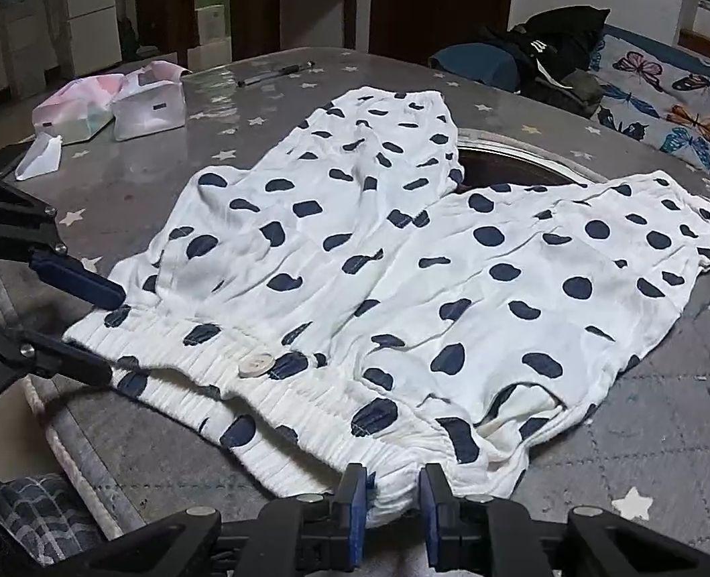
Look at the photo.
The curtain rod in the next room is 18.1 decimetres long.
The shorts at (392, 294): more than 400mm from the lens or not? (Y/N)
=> N
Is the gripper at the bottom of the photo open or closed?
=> The gripper at the bottom is partly open, with the waistband between its jaws.
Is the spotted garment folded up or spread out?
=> spread out, a bit wrinkled
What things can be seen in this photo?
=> polka dot garment, table, tissue packs, pen, butterfly-print fabric, black gripper jaws
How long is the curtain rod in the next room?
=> 18.1 decimetres
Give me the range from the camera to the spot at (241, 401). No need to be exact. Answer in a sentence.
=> The spot at (241, 401) appears at a camera distance of 220mm.
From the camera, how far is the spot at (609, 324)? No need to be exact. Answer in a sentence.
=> The camera is separated from the spot at (609, 324) by 270mm.
